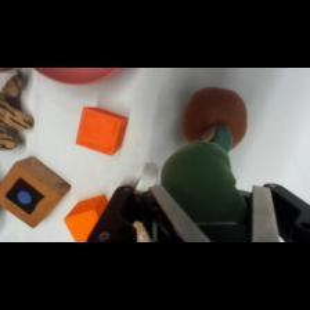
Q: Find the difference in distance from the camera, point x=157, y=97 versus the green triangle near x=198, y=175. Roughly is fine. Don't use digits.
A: fifteen centimetres
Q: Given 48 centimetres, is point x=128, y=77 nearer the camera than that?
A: yes
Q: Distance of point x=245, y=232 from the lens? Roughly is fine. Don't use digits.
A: eight centimetres
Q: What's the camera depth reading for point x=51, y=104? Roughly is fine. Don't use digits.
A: twenty-eight centimetres
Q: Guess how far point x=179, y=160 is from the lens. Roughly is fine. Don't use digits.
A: thirteen centimetres
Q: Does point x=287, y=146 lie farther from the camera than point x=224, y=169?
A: yes
